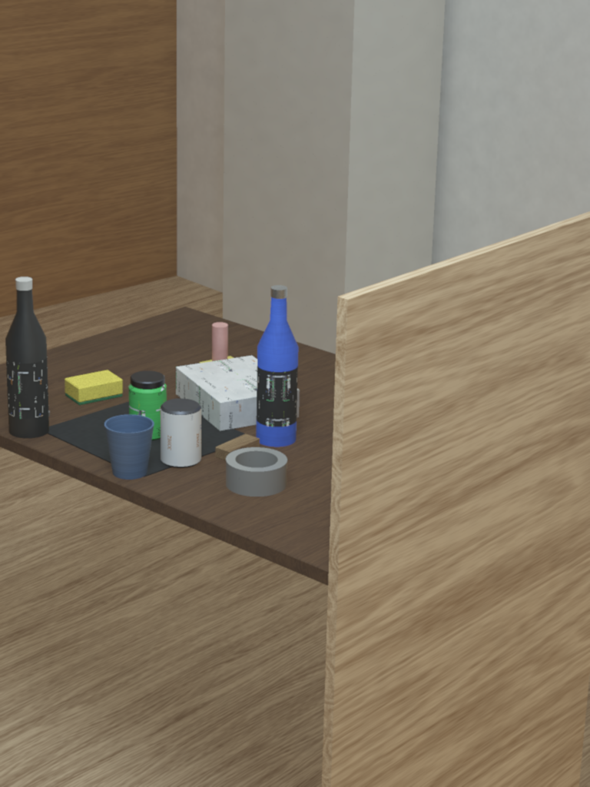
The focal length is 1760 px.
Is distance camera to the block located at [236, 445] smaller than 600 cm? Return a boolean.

True

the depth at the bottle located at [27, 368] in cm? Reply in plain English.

Estimated at 326 cm.

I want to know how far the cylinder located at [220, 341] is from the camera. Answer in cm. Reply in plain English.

Somewhere near 359 cm.

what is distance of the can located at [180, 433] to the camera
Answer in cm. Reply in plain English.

317 cm, roughly.

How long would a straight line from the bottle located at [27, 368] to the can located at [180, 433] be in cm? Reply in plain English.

Best guess: 33 cm.

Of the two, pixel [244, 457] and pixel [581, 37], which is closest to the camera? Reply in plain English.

Looks like pixel [244, 457].

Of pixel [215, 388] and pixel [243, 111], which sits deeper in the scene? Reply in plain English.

That would be pixel [243, 111].

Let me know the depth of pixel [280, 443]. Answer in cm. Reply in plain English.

Around 330 cm.

